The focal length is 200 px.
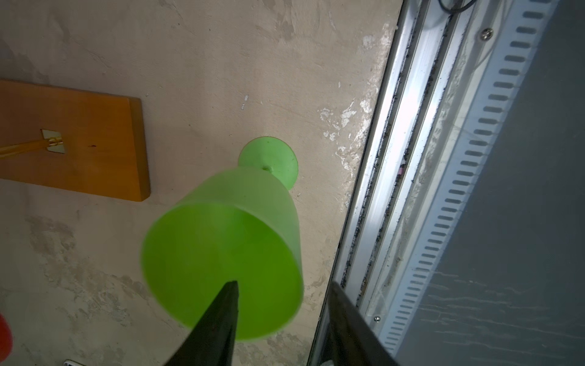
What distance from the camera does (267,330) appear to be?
0.11 metres

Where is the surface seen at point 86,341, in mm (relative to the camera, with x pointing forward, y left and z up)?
(405, 389, -305)

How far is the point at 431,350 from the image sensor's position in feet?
1.09

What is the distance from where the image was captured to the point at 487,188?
23.7cm

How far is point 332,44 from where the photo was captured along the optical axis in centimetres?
20.6

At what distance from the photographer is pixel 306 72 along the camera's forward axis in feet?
0.71

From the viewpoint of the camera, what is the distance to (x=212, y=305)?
7.7 cm

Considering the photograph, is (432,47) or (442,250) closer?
(432,47)

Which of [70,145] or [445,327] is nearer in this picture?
[70,145]

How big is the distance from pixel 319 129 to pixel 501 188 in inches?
8.69

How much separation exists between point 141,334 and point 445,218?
53.5 cm

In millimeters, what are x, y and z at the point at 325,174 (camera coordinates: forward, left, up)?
(251, -52, 3)

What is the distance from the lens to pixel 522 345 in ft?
1.02

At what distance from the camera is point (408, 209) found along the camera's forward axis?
0.26 meters

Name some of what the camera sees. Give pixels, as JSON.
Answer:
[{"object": "green wine glass", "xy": [221, 260]}]

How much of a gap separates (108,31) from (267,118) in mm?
188

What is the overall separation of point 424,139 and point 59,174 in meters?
0.44

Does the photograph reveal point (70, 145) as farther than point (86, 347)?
No
